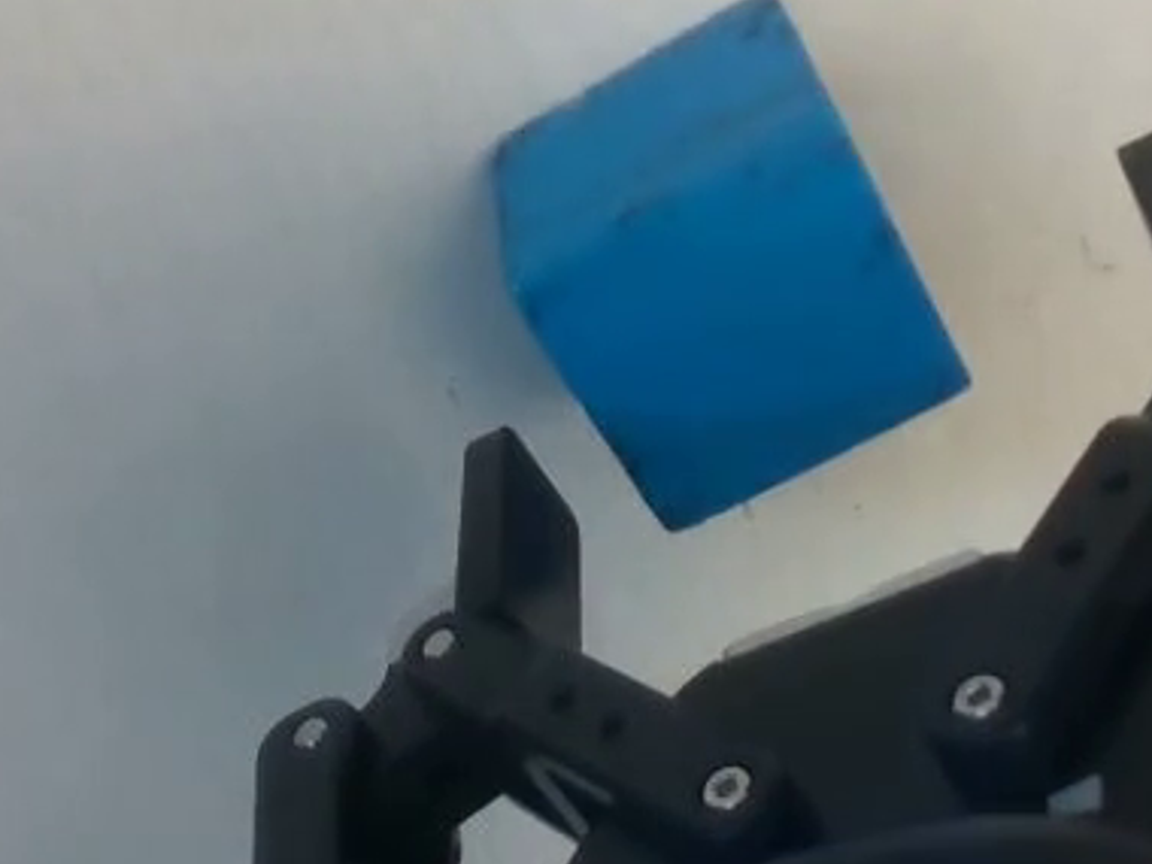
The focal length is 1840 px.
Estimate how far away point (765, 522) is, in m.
0.334
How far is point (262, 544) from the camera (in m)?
0.329
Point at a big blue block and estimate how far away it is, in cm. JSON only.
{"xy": [713, 277], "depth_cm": 24.5}
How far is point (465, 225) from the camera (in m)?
0.297
